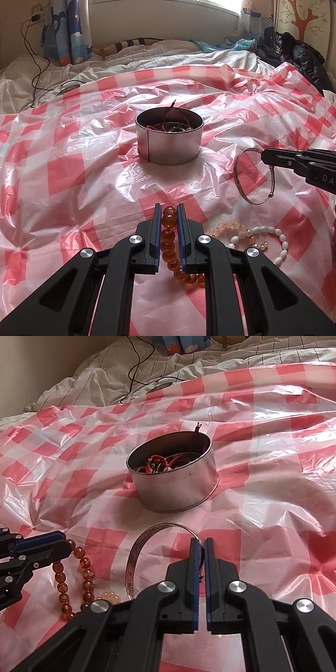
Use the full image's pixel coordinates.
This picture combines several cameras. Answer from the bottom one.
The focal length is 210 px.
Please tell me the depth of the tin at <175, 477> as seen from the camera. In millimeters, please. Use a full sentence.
The depth of the tin at <175, 477> is 199 mm.
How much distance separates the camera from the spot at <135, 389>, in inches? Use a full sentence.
The range from the camera to the spot at <135, 389> is 26.8 in.
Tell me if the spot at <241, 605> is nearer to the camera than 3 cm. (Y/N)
N.
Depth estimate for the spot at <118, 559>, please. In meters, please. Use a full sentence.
Along the camera's viewing axis, the spot at <118, 559> is 0.194 m out.
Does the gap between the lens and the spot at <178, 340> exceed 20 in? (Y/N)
Y.
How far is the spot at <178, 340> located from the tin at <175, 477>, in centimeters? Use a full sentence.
From the spot at <178, 340> to the tin at <175, 477> it is 76.7 cm.
